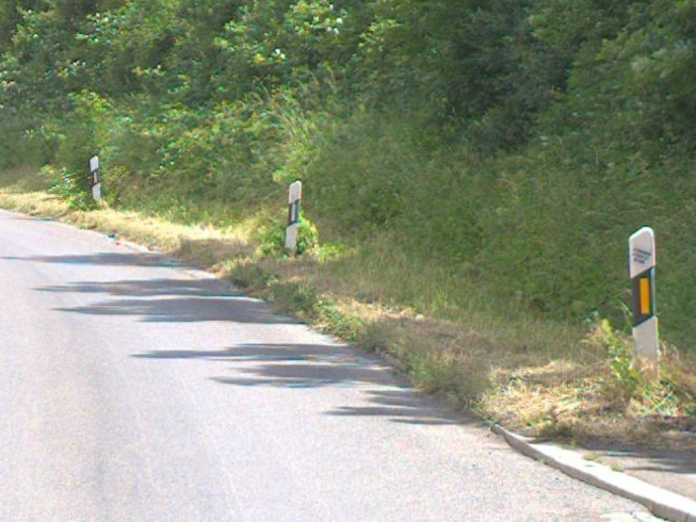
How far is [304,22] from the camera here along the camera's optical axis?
59.1m

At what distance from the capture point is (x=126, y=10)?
7903cm

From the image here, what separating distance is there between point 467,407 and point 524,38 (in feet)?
53.7

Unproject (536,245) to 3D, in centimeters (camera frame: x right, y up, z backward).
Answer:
(165, 14, -3211)

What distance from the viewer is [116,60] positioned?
75.1 meters

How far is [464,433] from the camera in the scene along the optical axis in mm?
18924

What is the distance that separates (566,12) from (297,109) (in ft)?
50.1

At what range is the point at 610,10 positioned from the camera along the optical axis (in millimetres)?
32766

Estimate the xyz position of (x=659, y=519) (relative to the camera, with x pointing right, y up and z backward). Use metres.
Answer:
(1.26, -1.04, -14.83)

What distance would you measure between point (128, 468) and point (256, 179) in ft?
122

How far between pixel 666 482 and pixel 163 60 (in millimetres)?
56851

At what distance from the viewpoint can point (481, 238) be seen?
35.0 m

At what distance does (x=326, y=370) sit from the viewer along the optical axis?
78.3 ft

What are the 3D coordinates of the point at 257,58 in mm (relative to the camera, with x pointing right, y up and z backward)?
(-1561, 3457, -62644)

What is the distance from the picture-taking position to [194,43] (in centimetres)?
6867

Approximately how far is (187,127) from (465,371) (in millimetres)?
37889

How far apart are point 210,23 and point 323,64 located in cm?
1335

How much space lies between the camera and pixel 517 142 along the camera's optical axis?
3761 centimetres
